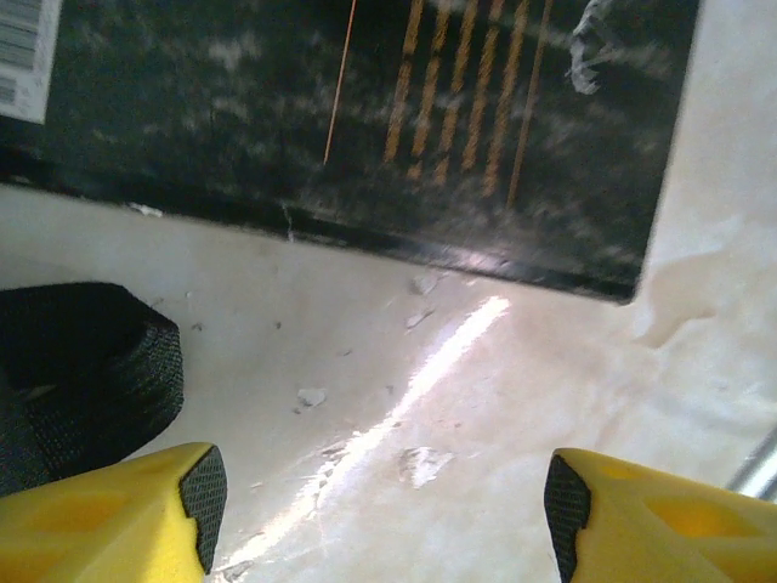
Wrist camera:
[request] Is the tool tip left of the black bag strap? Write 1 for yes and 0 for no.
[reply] 0
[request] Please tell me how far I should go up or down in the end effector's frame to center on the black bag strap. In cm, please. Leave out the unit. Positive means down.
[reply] -0.8
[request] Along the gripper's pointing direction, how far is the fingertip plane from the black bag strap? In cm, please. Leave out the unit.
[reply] 2.7
